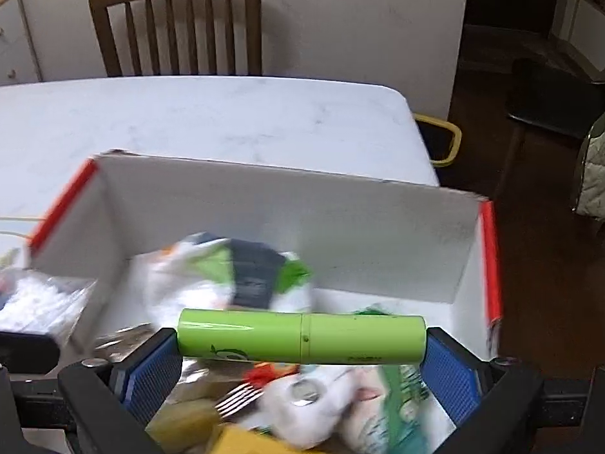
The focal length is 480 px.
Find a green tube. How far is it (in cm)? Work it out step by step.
Location: (207, 333)
Opposite edges: (177, 333), (425, 342)
Apparent span = √((425 - 177)² + (342 - 333)²) = 248 px
Physical span ≈ 7.2 cm
Depth = focal length · physical span / apparent span = 480 · 7.2 / 248 = 13.9 cm
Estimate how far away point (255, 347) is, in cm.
13.4
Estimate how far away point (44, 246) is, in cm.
27.7
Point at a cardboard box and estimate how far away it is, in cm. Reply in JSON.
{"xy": [407, 249], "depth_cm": 33.1}
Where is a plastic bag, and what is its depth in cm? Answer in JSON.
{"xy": [20, 298], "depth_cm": 19.7}
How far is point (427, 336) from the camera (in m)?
0.13
